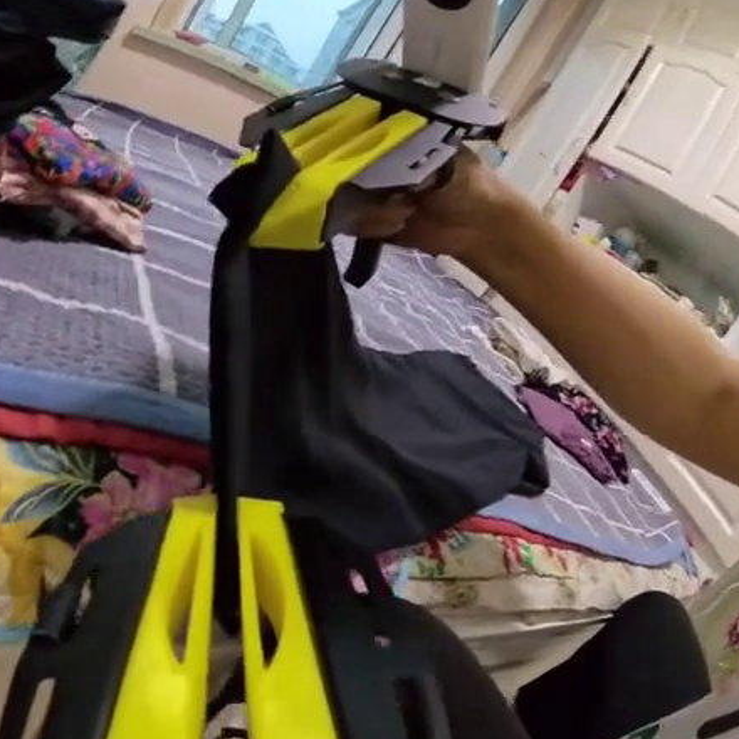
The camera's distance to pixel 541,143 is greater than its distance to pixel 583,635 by 1796 millimeters.
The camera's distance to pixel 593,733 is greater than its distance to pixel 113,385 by 306 millimeters.
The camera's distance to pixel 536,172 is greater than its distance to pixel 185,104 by 415 millimeters.
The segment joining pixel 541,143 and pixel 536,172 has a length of 203 millimeters.
